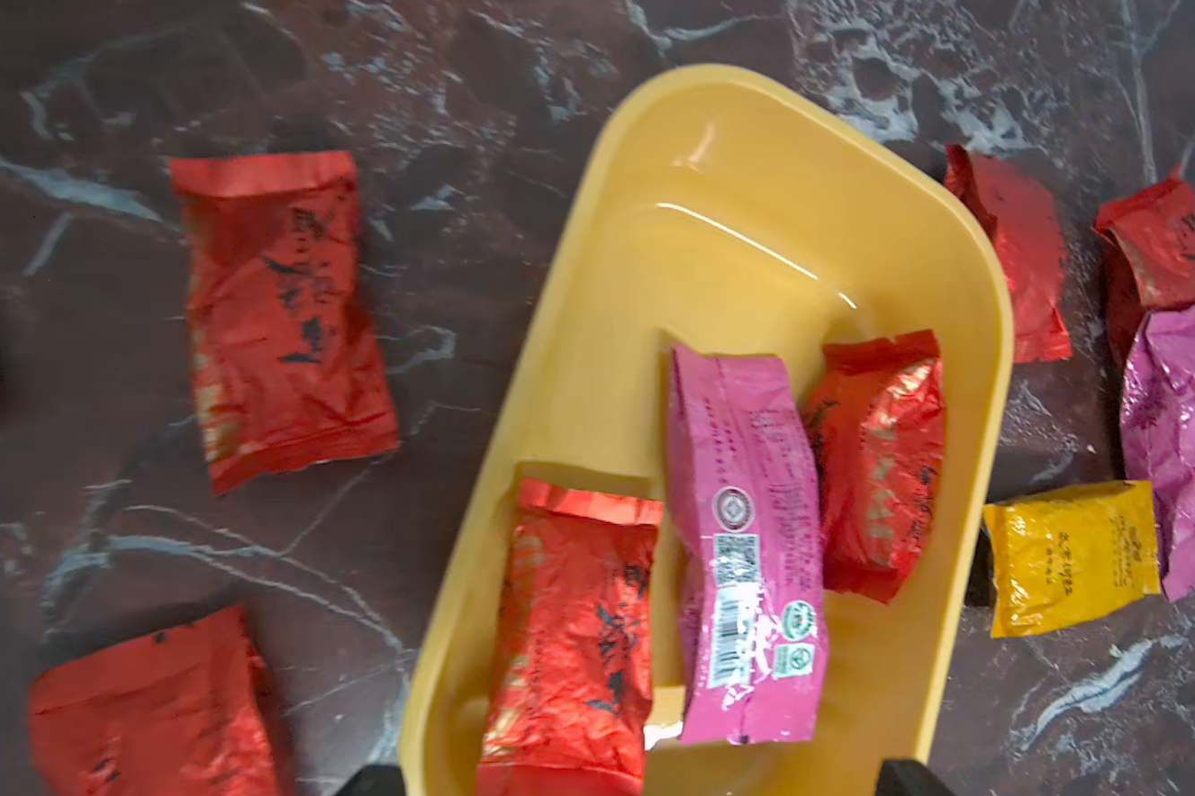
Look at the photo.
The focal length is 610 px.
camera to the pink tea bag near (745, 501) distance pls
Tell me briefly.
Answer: From the viewpoint of this photo, the pink tea bag near (745, 501) is 8.4 inches away.
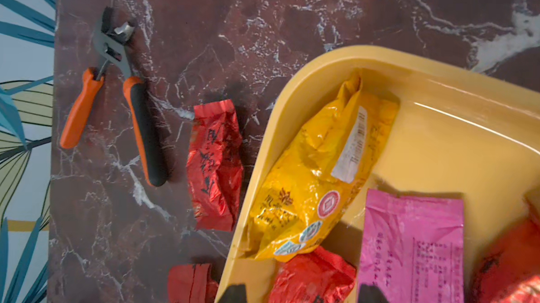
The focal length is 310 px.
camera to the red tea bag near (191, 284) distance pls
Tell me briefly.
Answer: From the viewpoint of this photo, the red tea bag near (191, 284) is 10.8 inches away.
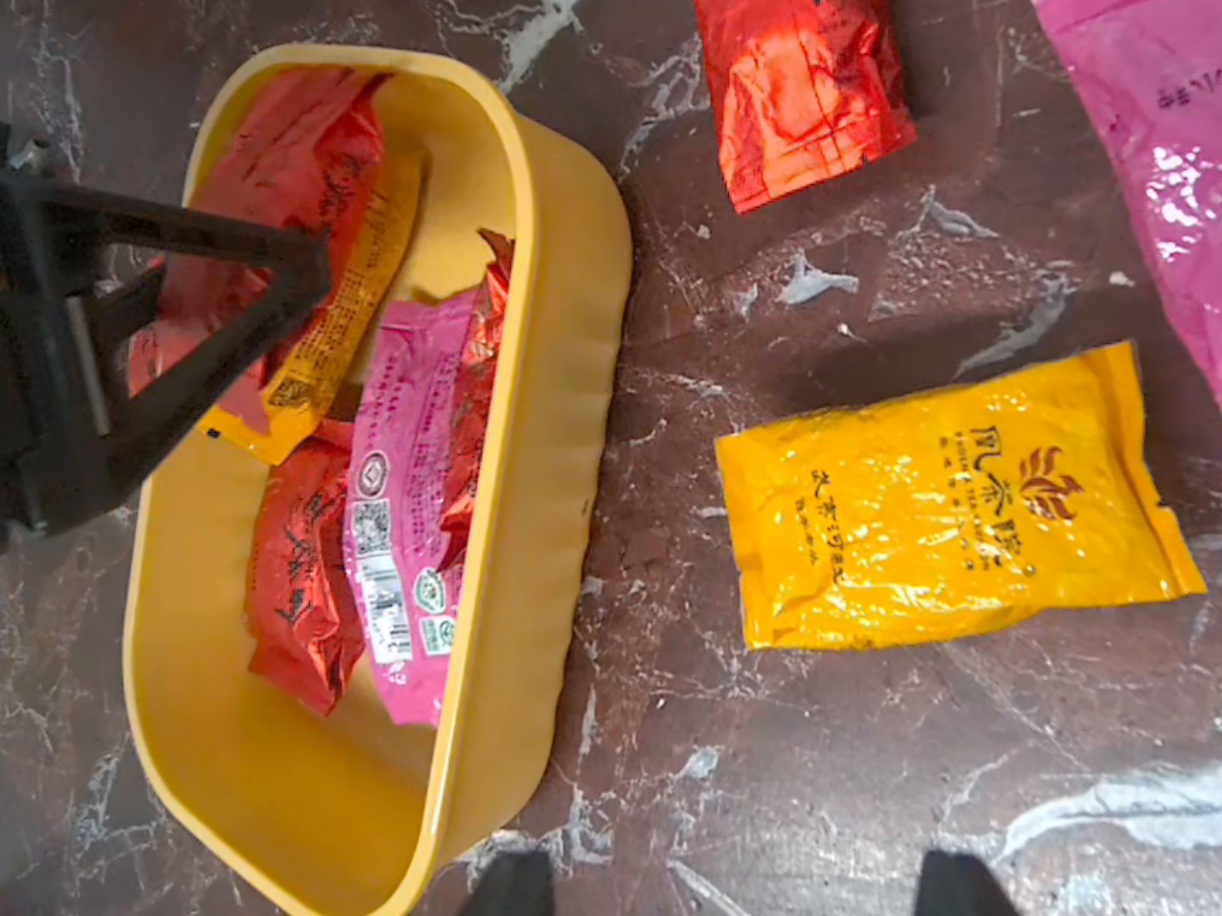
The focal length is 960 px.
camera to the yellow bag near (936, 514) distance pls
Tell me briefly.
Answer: From the viewpoint of this photo, the yellow bag near (936, 514) is 8.9 inches away.
